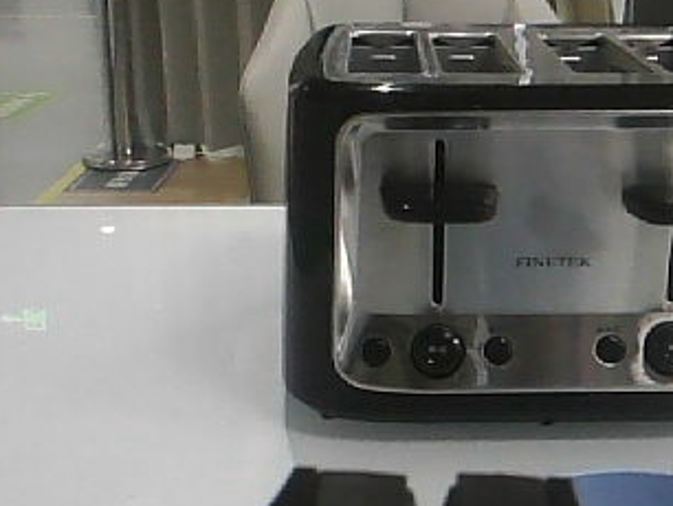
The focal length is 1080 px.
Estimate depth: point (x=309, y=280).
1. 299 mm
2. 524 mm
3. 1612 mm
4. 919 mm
2. 524 mm
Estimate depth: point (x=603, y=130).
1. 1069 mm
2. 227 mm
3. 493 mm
3. 493 mm
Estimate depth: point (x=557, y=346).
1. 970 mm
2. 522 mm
2. 522 mm
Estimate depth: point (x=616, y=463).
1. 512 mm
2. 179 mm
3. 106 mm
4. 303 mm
1. 512 mm
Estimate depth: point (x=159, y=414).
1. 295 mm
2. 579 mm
2. 579 mm
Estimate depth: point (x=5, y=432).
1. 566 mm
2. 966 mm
1. 566 mm
